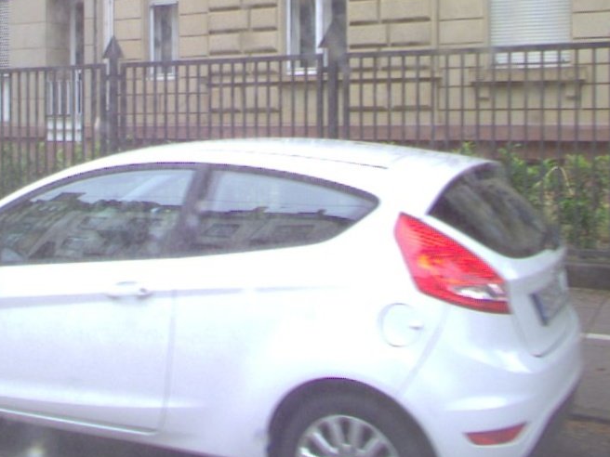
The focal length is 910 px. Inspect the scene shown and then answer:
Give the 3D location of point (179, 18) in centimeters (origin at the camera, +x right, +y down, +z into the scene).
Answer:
(-229, -369, 1627)

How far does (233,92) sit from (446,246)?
12286 millimetres

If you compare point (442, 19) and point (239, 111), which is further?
point (239, 111)

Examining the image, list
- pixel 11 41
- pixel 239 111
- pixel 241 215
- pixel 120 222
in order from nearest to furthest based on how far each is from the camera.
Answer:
pixel 241 215 < pixel 120 222 < pixel 239 111 < pixel 11 41

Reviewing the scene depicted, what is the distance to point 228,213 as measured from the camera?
4086mm

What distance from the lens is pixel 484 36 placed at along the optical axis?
1392 cm

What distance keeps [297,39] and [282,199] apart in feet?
37.3

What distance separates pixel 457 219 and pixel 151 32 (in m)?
13.7

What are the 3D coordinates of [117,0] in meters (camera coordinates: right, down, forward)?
(-3.49, -4.07, 16.40)

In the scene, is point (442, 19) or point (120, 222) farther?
point (442, 19)

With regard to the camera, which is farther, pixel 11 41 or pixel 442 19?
pixel 11 41

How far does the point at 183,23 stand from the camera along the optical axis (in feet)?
52.1

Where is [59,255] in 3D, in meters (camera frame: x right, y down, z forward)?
(-1.18, 0.13, 4.30)

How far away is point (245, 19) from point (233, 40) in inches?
15.0

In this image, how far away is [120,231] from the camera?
5.10 metres

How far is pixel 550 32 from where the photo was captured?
1374cm

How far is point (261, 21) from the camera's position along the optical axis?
594 inches

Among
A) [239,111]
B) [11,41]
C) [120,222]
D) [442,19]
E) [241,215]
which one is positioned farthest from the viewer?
[11,41]

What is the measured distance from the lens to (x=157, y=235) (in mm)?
5454

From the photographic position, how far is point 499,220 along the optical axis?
4358 mm

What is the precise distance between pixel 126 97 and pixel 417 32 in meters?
5.93

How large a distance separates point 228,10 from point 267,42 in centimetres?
95

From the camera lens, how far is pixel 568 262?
13.5 ft
